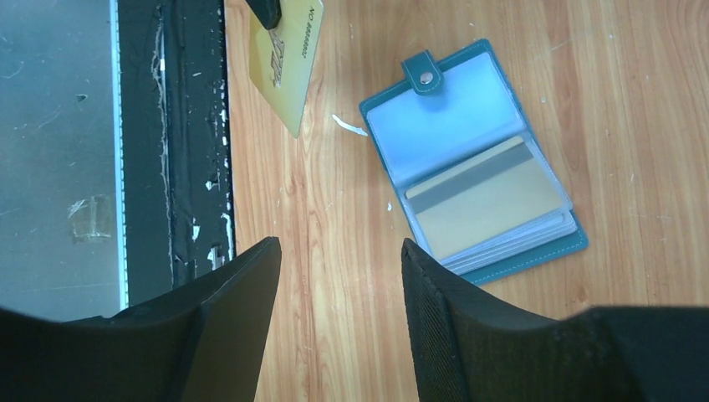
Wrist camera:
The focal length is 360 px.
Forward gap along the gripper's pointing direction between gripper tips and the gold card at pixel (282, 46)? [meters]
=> Roughly 0.084 meters.
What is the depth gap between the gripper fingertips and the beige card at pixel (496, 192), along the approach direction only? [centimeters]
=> Roughly 7.5 centimeters.
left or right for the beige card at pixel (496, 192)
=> I'm going with right.
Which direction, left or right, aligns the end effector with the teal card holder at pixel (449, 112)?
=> Hmm, right.
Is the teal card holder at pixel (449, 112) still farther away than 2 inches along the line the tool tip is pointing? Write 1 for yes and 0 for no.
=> 1
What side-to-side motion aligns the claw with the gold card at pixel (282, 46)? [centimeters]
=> That's 2.7 centimeters to the left.
